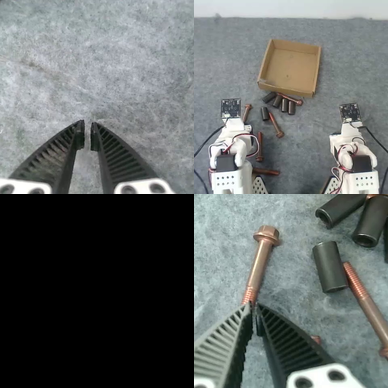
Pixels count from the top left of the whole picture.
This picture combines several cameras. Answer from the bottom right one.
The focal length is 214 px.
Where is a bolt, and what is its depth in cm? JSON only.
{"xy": [258, 266], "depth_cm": 14.0}
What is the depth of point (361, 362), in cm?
14.0
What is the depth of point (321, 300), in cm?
14.5
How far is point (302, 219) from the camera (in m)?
0.155
